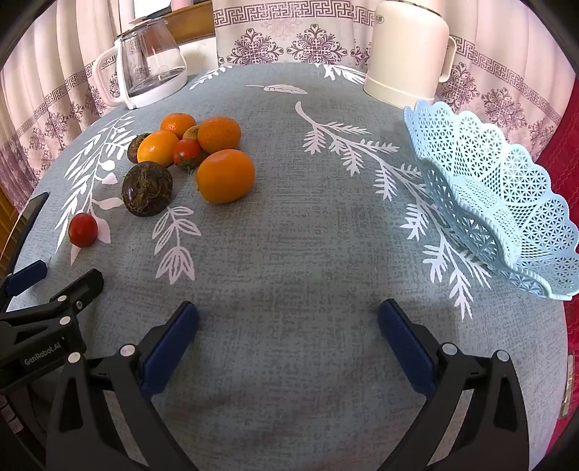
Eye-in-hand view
How much distance separates the camera from the surface at 359,407?
78 millimeters
How much distance separates the camera from the surface at 405,247?
128 millimeters
How much distance separates the camera from the surface at 278,262?
125 millimeters
How much distance separates the camera from the surface at 253,137?
202 millimeters
How much distance separates the camera from the surface at 260,201?
152 millimeters
